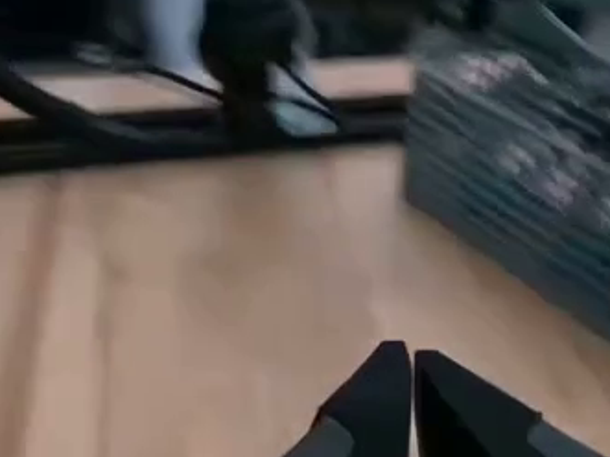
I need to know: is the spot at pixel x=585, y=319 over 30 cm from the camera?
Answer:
Yes.
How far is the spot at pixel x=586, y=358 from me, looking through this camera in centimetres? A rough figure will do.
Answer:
41
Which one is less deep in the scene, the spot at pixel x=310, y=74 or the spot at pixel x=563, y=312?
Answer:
spot at pixel x=563, y=312
